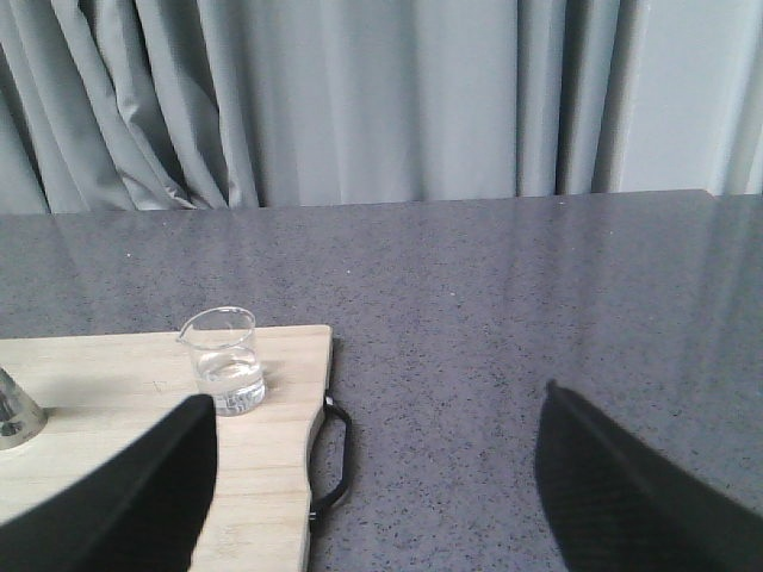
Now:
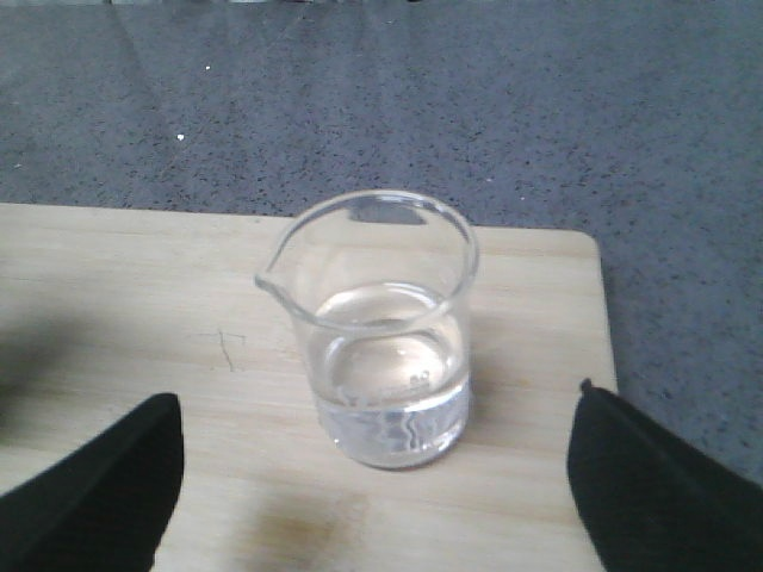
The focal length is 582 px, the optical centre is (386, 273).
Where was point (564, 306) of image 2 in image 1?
[311, 354]
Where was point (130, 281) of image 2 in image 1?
[104, 366]
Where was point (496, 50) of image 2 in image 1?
[307, 236]
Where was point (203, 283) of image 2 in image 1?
[143, 363]
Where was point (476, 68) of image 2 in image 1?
[294, 247]
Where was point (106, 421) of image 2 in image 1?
[105, 418]
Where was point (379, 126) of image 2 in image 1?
[236, 283]
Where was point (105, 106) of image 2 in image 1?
[63, 282]
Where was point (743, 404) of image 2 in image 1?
[382, 385]
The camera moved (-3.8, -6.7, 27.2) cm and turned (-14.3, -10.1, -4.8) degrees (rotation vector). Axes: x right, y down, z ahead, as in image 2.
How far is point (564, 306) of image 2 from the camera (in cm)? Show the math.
Match in image 1: (311, 354)
Lens distortion: small
Corrected for the turn = (311, 354) rotated by (14.3, 10.1, 4.8) degrees = (414, 205)
Disparity in x = 414 − 564 = -150 px
Pixels from centre = 414 − 386 = 28 px
Depth = (focal length × move right − pixels from centre × move ahead) / disparity = (582 × (-3.8) − 28 × 27.2) / (-150) = (-2211.6 − 761.6) / (-150) = -2973.2 / (-150) = 19.8 cm
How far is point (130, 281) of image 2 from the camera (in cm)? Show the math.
Match in image 1: (104, 366)
Lens distortion: small
Corrected for the turn = (104, 366) rotated by (14.3, 10.1, 4.8) degrees = (223, 200)
Disparity in x = 223 − 130 = 93 px
Pixels from centre = 223 − 386 = -163 px
Depth = (focal length × move right − pixels from centre × move ahead) / disparity = (582 × (-3.8) − (-163) × 27.2) / 93 = (-2211.6 − (-4433.6)) / 93 = 2222 / 93 = 23.9 cm
